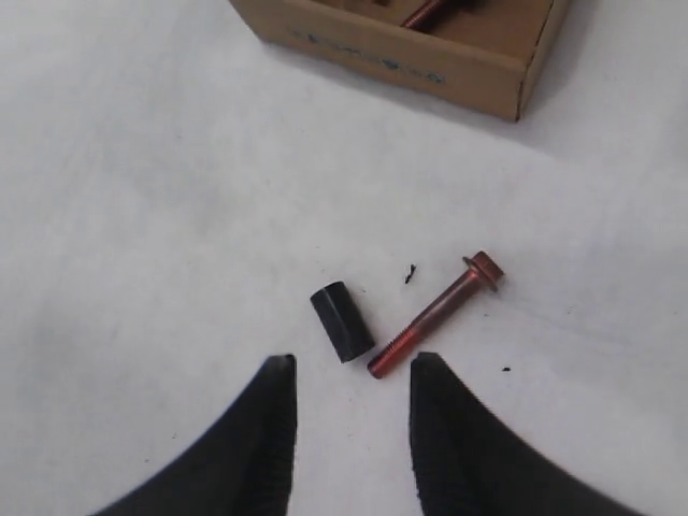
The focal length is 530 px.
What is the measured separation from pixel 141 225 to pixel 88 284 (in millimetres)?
43

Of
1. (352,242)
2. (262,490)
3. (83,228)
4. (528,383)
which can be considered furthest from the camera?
(83,228)

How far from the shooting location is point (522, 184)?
0.780 ft

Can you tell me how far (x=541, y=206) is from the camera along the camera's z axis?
0.769 ft

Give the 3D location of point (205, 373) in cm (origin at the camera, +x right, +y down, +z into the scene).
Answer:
(-7.0, 6.9, 25.8)

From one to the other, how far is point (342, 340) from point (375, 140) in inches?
3.87

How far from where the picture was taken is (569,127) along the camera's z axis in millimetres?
238

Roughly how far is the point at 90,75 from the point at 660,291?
1.027 feet

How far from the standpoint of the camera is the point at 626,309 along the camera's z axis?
0.719ft

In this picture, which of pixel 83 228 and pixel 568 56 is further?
pixel 83 228

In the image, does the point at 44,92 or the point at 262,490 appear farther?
the point at 44,92

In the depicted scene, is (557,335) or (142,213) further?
(142,213)

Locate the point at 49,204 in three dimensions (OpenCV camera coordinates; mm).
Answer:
(-168, -16, 296)

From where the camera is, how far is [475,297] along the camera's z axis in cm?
23.4

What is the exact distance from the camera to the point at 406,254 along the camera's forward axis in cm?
24.5

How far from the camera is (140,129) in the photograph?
0.954 feet

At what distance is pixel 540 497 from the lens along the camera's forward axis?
0.208ft

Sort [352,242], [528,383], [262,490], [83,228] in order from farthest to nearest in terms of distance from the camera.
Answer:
[83,228] → [352,242] → [528,383] → [262,490]

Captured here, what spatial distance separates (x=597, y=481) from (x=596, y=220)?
0.106m

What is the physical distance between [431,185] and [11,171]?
0.243 meters

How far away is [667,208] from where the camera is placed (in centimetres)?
22.2

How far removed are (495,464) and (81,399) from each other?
0.261 m

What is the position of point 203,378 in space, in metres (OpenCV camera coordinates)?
(-0.071, 0.071, 0.258)
